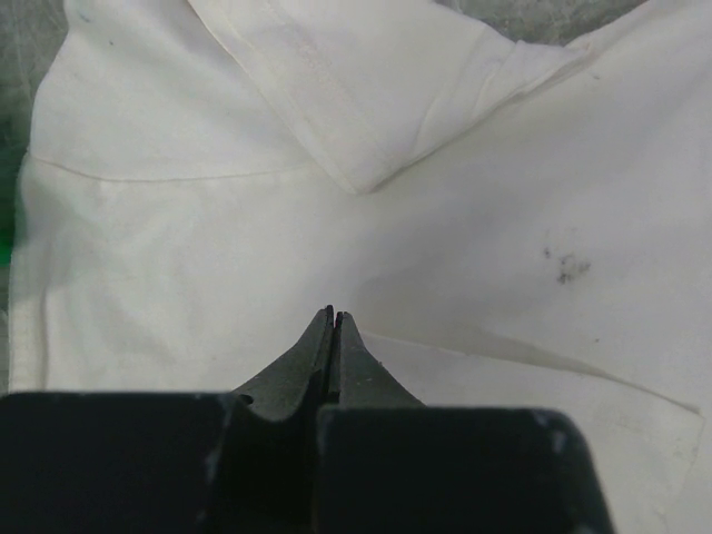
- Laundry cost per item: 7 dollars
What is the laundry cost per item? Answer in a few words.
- 7 dollars
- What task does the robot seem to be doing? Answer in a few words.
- Handling or folding a garment
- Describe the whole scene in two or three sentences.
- A white piece of clothing or cloth with visible seams and folds lies on a grayish surface and fills most of the view. Dark gripper jaws reach in from the bottom, with their pointed tips close together over the cloth. There are a few small dark marks on the right side of the cloth, and a bit of green shows at the left edge.
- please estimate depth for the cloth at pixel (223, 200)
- 183 millimeters
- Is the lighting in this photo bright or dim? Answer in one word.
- Dim
